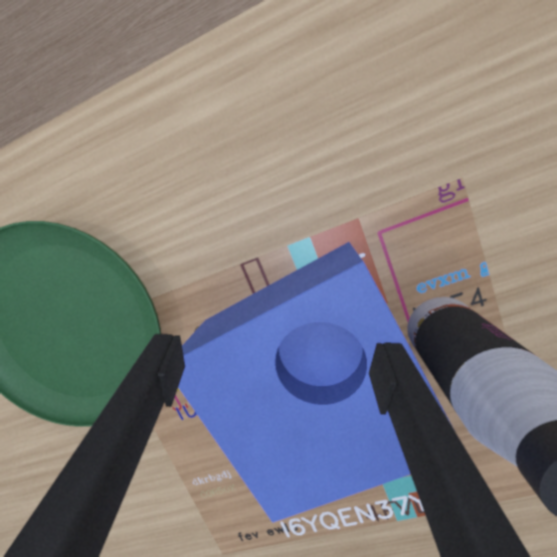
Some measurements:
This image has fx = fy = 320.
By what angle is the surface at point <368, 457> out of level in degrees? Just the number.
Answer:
0
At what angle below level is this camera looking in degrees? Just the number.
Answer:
74
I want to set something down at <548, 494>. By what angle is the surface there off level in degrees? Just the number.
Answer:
0
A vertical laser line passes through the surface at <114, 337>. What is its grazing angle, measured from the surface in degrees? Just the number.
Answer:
90
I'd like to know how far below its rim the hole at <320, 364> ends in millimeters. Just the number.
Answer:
18
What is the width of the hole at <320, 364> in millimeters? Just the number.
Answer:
47
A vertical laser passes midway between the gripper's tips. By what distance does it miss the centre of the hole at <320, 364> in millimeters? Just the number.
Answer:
32
